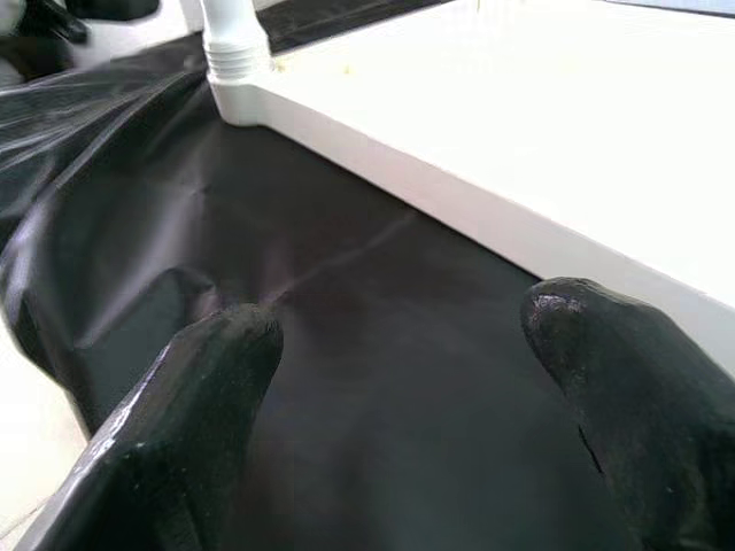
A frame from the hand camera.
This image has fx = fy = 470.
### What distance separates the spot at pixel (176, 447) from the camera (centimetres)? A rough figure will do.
6

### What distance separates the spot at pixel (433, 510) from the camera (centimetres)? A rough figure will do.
13

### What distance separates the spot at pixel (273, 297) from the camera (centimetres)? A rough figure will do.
20

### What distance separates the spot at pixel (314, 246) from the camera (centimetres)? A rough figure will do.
22

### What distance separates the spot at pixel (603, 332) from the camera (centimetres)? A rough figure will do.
8

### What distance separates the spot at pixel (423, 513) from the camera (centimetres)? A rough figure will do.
13

